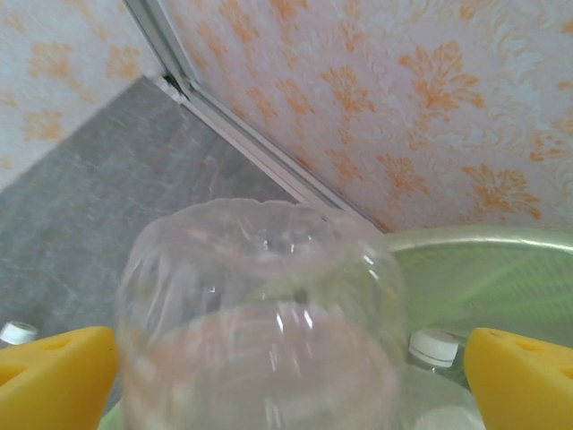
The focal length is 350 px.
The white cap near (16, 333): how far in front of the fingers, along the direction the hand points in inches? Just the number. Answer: 8.1
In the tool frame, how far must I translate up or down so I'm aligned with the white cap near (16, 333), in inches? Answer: down by 8.1
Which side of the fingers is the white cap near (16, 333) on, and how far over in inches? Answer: left by 11.5
